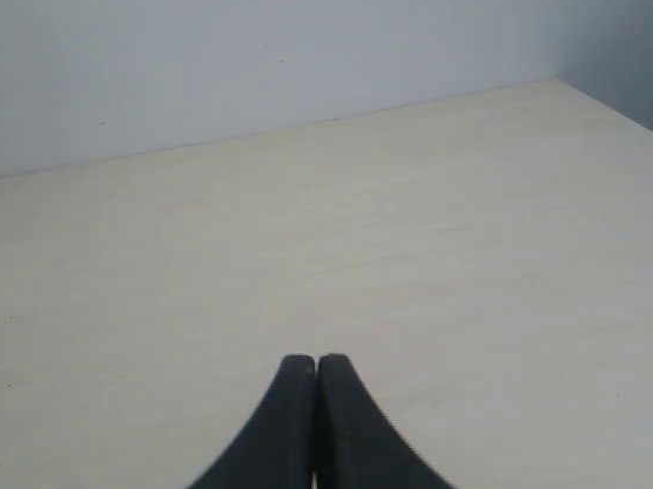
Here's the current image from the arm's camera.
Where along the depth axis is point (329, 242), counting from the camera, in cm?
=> ~47.6 cm
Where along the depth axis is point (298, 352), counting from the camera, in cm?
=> ~37.5 cm
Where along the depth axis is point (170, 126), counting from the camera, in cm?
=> ~65.8 cm
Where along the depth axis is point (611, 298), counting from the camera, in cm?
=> ~39.4 cm
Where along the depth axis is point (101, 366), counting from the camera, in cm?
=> ~38.1 cm
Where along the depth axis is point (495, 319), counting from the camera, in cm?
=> ~38.5 cm
